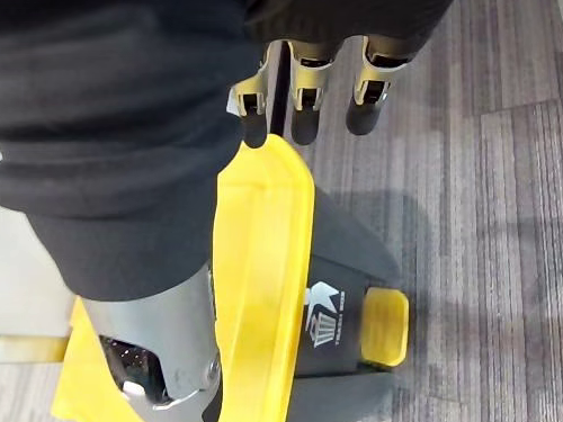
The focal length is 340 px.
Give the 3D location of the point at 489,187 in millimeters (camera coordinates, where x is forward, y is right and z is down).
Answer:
(605, 351, -40)

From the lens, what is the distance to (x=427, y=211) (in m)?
0.644

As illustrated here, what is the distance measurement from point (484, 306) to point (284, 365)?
0.440 meters

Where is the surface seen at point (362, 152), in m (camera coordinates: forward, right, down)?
(0.752, 0.174, -0.127)

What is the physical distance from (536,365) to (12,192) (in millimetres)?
644

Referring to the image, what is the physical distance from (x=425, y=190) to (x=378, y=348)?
297mm

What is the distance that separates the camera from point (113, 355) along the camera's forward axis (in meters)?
0.063

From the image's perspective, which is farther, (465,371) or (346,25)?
(465,371)

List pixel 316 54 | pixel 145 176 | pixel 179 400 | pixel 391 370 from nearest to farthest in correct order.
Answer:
1. pixel 145 176
2. pixel 179 400
3. pixel 316 54
4. pixel 391 370

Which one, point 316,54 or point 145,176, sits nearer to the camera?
point 145,176

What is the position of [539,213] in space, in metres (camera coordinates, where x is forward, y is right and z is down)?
(0.558, 0.399, 0.003)

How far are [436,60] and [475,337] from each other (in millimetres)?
531

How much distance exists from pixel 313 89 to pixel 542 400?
0.575m

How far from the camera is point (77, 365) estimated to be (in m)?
0.369

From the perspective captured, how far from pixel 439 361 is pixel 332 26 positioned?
608 mm

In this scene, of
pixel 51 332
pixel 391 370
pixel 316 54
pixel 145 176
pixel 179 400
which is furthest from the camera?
pixel 391 370

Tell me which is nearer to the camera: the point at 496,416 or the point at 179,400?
the point at 179,400

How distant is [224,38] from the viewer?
0.052 metres

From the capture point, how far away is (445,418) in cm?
53.6

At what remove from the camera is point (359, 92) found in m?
0.150

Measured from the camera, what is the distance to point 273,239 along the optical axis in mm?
279

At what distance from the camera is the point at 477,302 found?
56.2cm

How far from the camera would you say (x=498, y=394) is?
1.691 feet
